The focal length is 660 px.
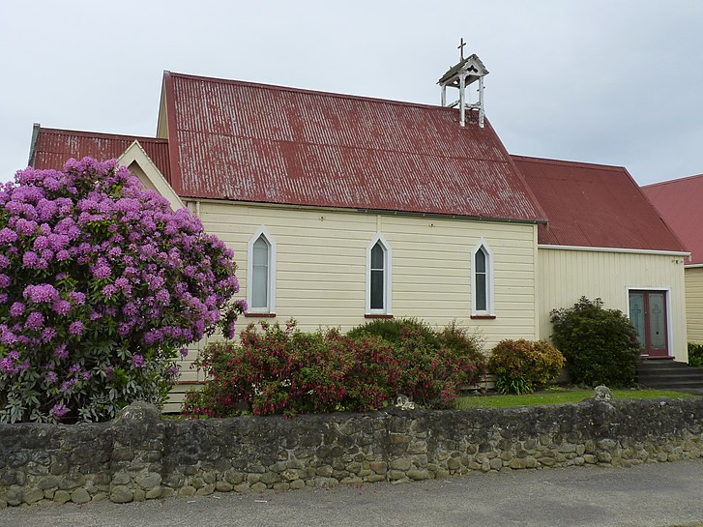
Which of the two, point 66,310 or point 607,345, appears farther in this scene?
point 607,345

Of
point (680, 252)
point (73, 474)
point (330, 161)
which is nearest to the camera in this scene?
point (73, 474)

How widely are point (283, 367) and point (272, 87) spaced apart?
43.4 ft

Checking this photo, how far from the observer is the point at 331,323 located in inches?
670

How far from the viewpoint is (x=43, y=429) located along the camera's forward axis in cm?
810

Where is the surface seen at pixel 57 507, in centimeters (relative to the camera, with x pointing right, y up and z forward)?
(-356, -295, 796)

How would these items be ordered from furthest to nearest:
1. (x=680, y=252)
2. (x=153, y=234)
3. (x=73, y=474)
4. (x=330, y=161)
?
1. (x=680, y=252)
2. (x=330, y=161)
3. (x=153, y=234)
4. (x=73, y=474)

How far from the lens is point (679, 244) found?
22.4m

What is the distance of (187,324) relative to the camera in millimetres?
10034

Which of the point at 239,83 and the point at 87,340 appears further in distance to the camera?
the point at 239,83

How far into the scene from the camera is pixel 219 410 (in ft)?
31.4

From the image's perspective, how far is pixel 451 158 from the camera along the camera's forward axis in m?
20.6

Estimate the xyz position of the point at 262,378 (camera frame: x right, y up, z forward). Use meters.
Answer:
(-1.25, -1.62, 9.27)

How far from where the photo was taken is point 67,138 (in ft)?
55.7

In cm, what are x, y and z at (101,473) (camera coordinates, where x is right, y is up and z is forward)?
(-312, -262, 821)

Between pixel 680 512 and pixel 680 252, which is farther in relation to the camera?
pixel 680 252

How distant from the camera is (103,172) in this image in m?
10.3

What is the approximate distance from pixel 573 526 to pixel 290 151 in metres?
13.0

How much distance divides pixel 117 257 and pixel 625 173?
69.4 feet

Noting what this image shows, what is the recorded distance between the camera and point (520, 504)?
28.4 ft

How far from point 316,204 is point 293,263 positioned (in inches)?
64.4

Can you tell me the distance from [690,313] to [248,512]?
22768 mm

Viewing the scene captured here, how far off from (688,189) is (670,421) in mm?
21218
